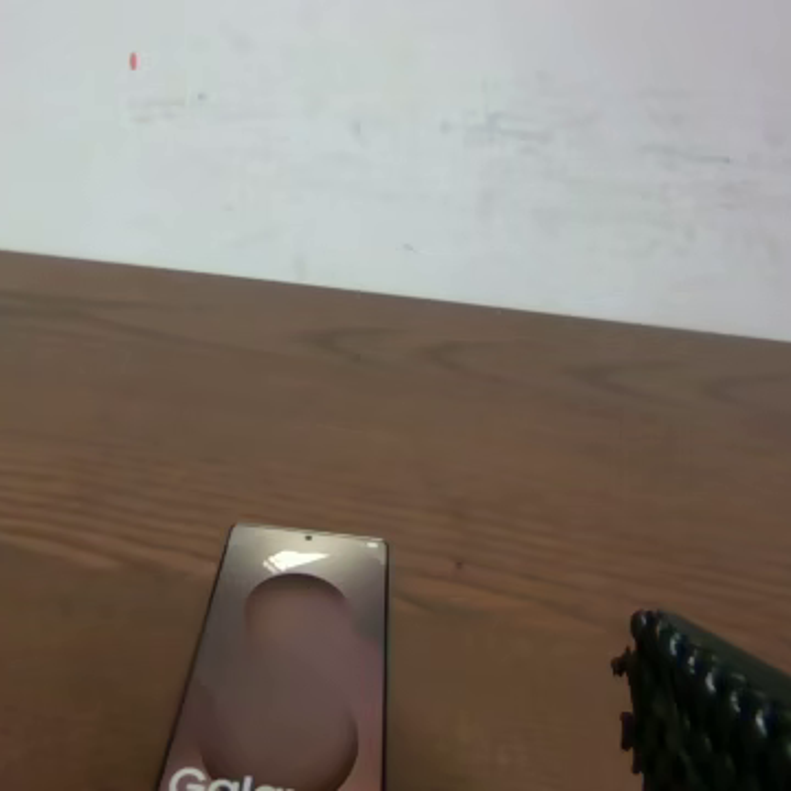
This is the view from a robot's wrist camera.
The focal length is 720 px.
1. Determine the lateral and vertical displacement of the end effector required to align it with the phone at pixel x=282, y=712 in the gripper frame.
Left 0.4 cm / down 15.3 cm.
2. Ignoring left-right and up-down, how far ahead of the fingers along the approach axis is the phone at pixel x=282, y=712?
Approx. 11.9 cm.
